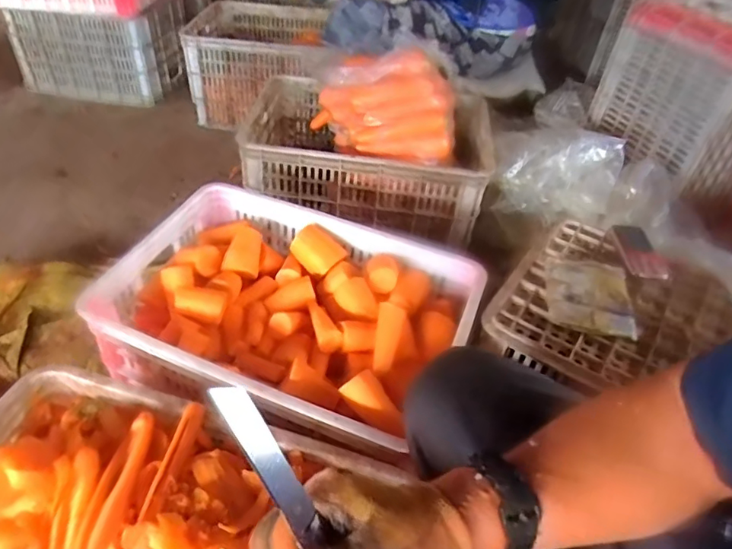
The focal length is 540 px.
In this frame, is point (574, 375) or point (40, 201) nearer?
point (574, 375)

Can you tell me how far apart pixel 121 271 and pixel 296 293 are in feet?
0.90

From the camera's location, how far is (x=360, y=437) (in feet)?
2.06

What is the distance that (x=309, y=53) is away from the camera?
1.46 meters

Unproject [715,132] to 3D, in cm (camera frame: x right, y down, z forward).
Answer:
(74.3, -30.3, 118.4)

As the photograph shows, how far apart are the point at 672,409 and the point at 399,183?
77.7 centimetres

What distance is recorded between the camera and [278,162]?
108.0cm

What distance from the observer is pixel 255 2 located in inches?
71.67

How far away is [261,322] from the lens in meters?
0.79

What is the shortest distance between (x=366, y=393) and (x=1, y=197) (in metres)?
1.22

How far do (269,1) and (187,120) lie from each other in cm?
52.1

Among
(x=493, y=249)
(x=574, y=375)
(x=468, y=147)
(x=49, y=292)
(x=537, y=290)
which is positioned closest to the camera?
(x=574, y=375)

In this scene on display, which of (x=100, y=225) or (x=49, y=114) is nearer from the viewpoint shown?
(x=100, y=225)

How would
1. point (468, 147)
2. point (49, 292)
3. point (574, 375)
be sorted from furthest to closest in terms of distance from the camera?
point (468, 147)
point (49, 292)
point (574, 375)

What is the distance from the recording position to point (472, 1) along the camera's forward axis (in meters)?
1.25

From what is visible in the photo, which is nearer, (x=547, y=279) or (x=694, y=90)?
(x=547, y=279)

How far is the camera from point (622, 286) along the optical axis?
2.787 feet

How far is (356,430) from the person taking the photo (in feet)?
2.06

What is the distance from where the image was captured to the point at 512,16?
130.9cm

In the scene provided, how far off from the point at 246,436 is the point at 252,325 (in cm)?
50.9

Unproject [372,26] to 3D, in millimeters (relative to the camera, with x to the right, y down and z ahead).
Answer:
(14, -576, 1237)

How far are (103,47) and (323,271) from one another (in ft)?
4.26

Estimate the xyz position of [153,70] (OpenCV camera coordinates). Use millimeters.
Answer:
(-711, -683, 1740)
